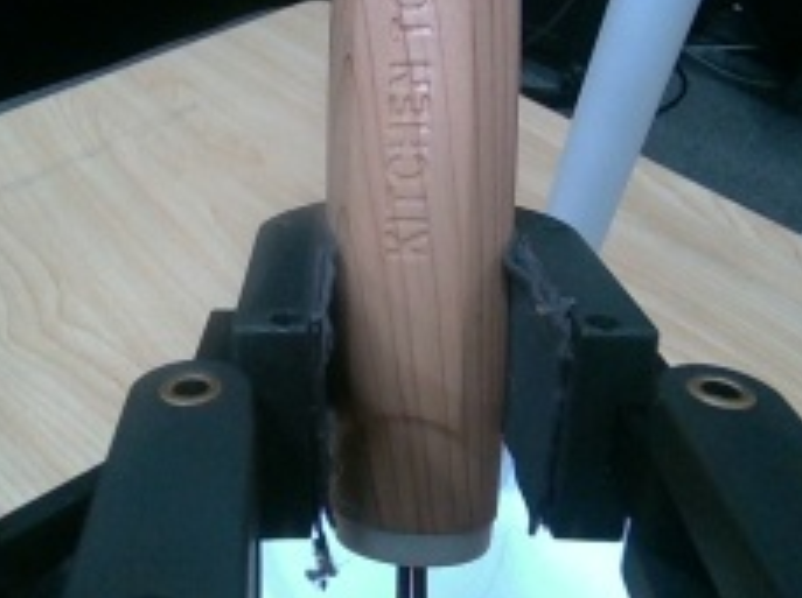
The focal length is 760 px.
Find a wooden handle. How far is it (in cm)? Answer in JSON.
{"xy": [425, 29], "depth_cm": 8.9}
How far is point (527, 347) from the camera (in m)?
0.087
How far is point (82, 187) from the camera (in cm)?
46.7
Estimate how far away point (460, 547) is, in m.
0.094
